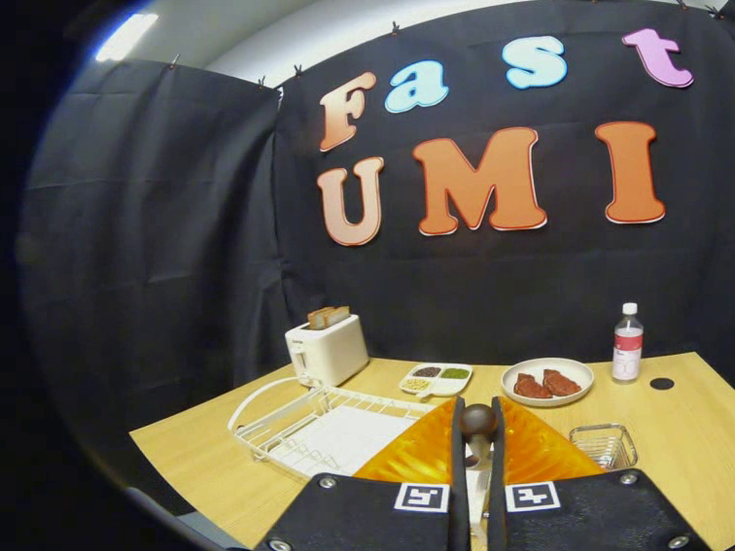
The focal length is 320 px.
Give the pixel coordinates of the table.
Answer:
[719, 460]

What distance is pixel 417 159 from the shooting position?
2.817 feet

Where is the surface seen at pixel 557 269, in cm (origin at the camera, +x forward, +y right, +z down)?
(66.2, 44.9, -1.5)

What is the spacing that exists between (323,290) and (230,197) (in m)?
0.542

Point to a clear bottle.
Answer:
(627, 344)

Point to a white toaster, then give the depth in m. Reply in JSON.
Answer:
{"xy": [327, 351], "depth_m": 0.710}

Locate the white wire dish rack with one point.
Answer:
(344, 437)

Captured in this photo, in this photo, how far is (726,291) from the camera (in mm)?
385

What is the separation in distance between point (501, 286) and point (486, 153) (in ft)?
1.333

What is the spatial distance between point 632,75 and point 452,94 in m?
0.529

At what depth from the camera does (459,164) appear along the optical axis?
0.780m

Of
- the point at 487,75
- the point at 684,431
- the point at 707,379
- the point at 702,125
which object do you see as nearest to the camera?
the point at 684,431

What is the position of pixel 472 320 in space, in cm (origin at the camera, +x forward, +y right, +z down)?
(81.5, 27.6, 14.0)

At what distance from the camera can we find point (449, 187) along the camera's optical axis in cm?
80.6

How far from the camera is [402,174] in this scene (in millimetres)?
893

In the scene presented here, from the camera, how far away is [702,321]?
0.437 metres

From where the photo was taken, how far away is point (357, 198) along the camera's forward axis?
3.290 feet

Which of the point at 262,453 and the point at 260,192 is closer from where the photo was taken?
the point at 262,453

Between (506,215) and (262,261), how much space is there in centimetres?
90.2

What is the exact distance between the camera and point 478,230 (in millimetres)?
772

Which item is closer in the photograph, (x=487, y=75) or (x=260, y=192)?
(x=487, y=75)

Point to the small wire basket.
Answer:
[604, 445]

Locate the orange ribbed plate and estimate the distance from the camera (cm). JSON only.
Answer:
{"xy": [413, 460], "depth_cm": 8.9}
